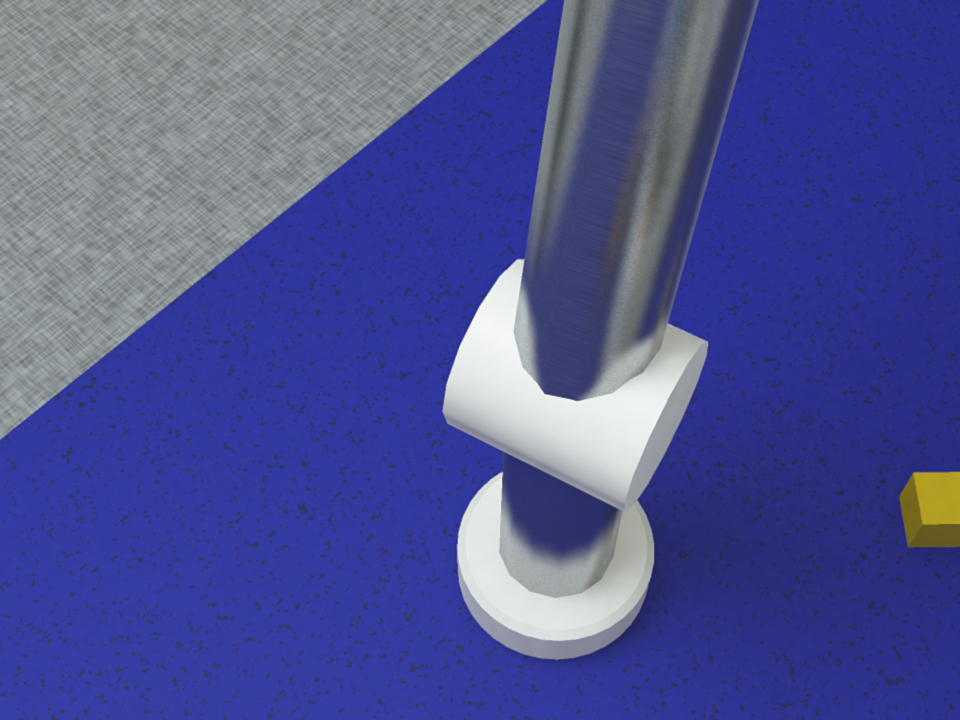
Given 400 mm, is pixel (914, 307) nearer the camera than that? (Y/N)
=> N.
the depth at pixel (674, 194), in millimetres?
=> 479
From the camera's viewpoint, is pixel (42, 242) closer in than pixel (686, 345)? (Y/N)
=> N.
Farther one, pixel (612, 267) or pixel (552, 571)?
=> pixel (552, 571)
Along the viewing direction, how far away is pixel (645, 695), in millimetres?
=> 735
